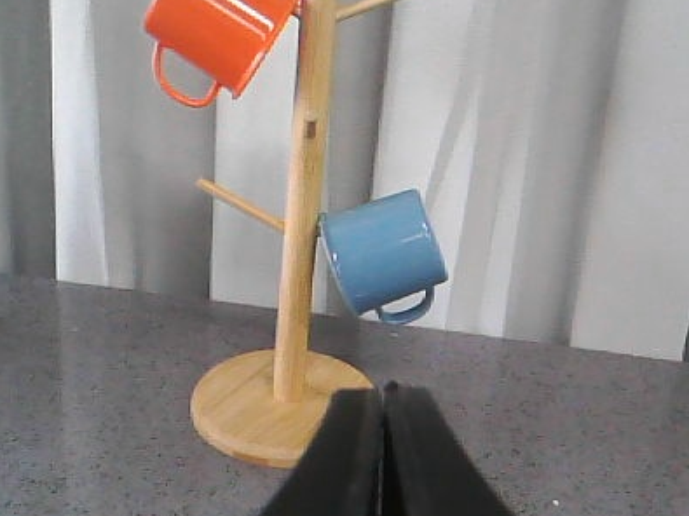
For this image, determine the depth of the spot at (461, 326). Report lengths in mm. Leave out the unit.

735

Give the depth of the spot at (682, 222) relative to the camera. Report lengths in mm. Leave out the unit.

665

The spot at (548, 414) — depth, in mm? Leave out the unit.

630

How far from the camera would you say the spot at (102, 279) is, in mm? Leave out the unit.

758

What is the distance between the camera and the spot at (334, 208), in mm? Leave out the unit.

721

